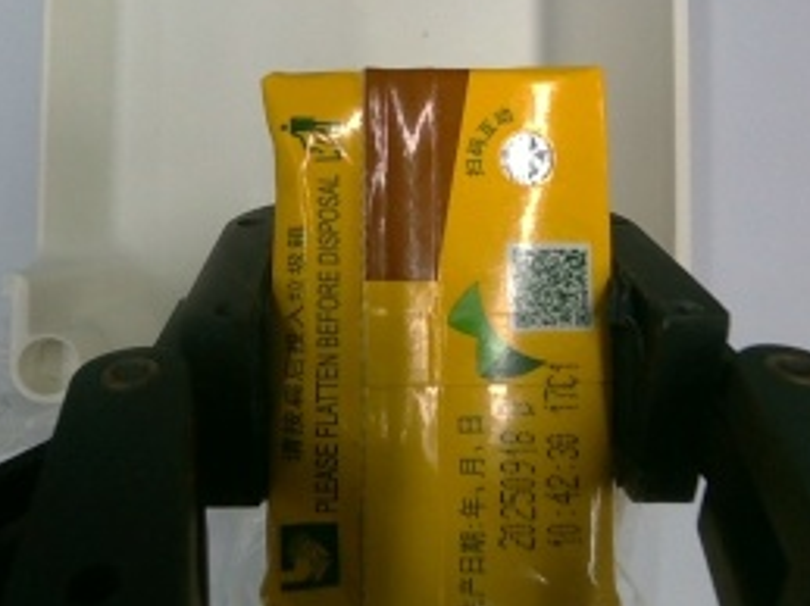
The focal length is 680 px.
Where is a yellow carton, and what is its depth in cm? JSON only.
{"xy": [439, 504], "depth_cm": 7.9}
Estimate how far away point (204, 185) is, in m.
0.266
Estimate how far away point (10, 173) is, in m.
0.263
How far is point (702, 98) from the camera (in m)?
0.286
